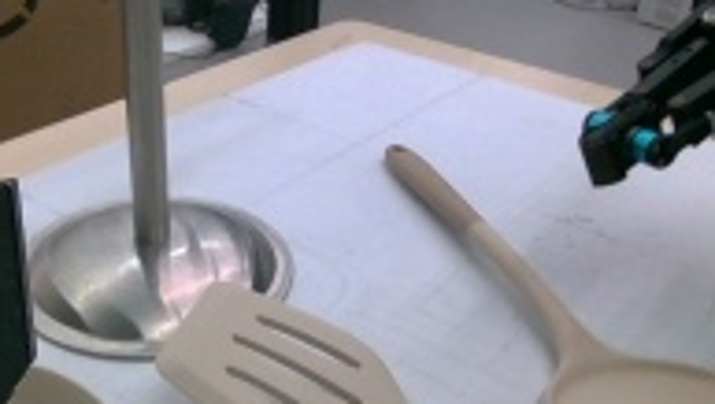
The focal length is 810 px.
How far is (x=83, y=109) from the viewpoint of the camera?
193.2 cm

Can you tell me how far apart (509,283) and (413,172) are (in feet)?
0.352

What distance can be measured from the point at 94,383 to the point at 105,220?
0.415 feet

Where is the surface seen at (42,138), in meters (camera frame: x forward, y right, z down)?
(0.559, -0.226, -0.045)

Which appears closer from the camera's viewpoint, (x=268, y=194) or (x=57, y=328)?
(x=57, y=328)

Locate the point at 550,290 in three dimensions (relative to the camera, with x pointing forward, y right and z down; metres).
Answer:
(0.421, 0.097, 0.045)

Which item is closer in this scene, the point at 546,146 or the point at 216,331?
the point at 216,331

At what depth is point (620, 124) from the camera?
0.372 metres

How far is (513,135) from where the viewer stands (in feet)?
2.022

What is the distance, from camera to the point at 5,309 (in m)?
0.095

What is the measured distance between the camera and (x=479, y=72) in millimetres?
741

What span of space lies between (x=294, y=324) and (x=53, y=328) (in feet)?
0.401

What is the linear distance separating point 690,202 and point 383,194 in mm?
206

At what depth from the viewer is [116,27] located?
193.6cm

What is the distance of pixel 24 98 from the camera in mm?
1784

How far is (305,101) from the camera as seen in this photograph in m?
0.643

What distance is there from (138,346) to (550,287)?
0.682 ft

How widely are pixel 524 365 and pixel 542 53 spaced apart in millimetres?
2524

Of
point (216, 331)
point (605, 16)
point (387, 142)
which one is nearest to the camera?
point (216, 331)

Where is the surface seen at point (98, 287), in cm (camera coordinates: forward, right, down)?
(40.3, -13.3, 4.3)

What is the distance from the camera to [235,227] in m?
0.462

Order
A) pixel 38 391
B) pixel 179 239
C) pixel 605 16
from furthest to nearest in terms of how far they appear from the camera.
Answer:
1. pixel 605 16
2. pixel 179 239
3. pixel 38 391

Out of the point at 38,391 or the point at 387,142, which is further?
the point at 387,142
